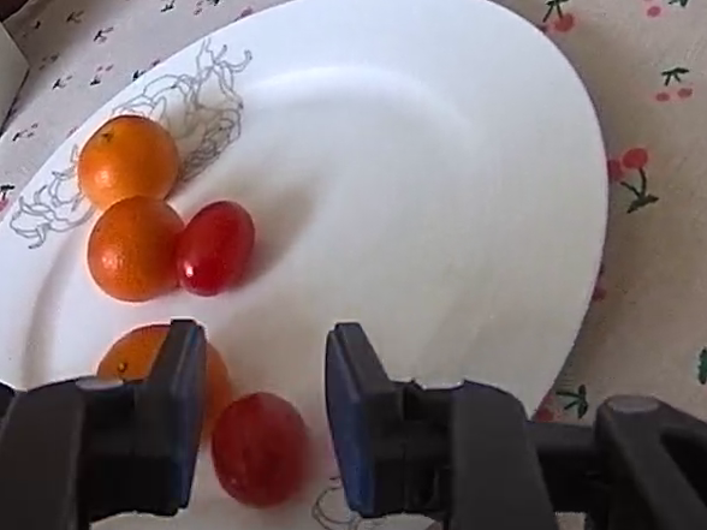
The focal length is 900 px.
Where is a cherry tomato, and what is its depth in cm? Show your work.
Position in the image: (259, 446)
Opposite edges: (213, 463), (309, 439)
Size in the image = sqrt((309 - 213)^2 + (463 - 439)^2) = 99 px
Real size: about 2.1 cm
Depth = focal length * real size / size in the image = 900 * 2.1 / 99 = 19.1 cm
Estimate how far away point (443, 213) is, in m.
0.218
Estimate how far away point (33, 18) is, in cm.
46.0
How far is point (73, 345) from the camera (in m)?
0.255
